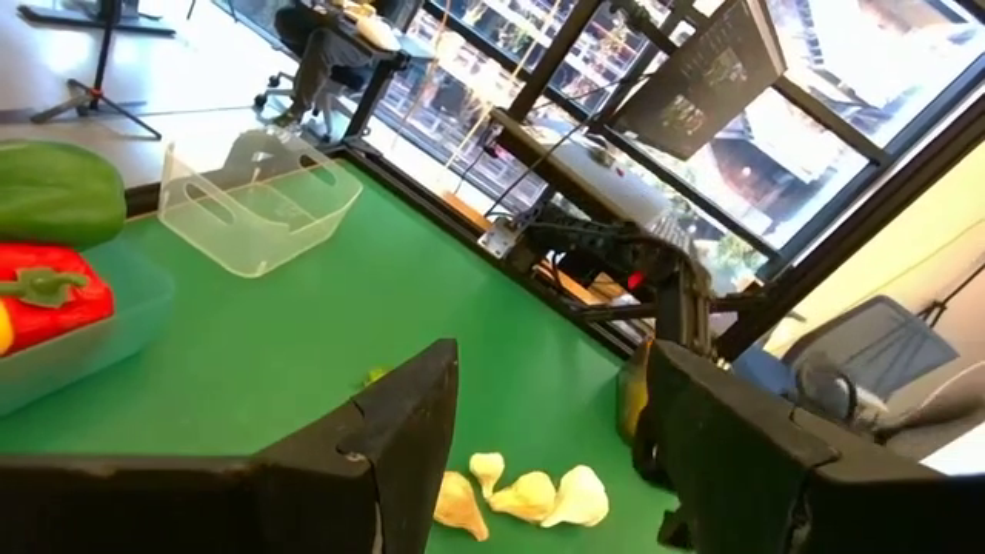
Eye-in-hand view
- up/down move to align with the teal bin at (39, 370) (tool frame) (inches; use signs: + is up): -4
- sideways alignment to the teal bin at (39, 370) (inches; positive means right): -12
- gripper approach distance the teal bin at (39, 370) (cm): 17
